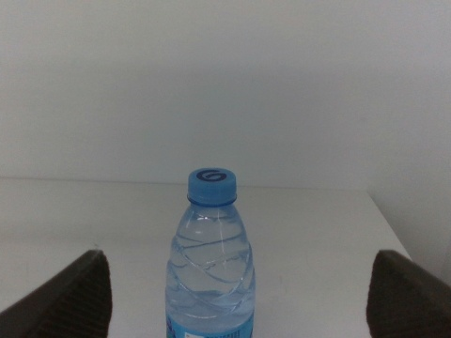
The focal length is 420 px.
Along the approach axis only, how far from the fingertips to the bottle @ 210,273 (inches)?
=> Approx. 5.0 inches
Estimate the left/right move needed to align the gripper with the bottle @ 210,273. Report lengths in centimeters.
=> Left: 1.2 centimeters
